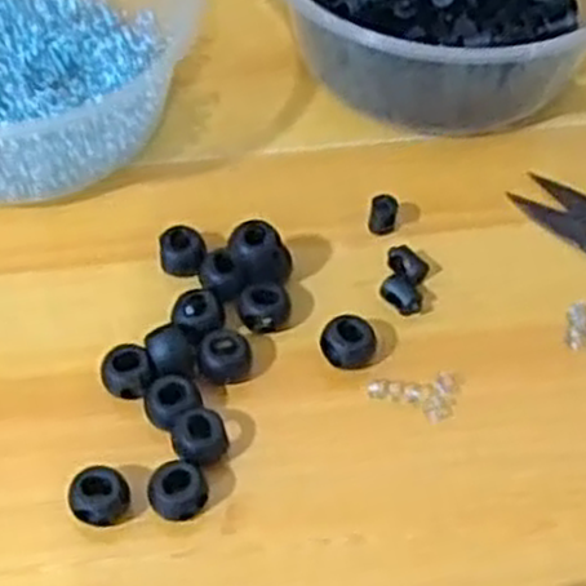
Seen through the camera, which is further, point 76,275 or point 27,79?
point 27,79

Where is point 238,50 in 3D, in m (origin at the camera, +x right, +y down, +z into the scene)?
(-0.023, -0.100, 0.424)

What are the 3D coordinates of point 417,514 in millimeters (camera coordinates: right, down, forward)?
(37, 65, 298)

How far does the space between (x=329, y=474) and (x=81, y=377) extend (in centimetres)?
8.6

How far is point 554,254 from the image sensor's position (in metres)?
0.359

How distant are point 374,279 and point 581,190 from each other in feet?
0.288

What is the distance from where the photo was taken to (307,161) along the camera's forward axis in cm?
38.9

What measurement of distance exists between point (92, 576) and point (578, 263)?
195 millimetres

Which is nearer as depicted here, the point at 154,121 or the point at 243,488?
the point at 243,488

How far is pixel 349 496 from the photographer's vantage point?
0.985 feet

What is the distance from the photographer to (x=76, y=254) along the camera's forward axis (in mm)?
350

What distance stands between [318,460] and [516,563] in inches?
2.53

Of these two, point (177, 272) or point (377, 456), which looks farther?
point (177, 272)

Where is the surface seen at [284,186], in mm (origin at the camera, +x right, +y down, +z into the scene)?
(-3, -40, 380)

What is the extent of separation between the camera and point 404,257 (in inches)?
13.78

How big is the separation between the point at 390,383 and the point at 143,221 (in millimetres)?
107

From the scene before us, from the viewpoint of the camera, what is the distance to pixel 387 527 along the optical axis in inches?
11.60

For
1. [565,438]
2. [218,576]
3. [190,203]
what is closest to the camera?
[218,576]

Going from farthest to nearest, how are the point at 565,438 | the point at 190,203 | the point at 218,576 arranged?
1. the point at 190,203
2. the point at 565,438
3. the point at 218,576

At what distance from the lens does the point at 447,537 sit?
0.294 metres

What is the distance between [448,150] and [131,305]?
139mm

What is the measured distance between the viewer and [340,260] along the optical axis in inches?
13.97

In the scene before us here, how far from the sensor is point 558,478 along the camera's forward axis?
0.307 meters
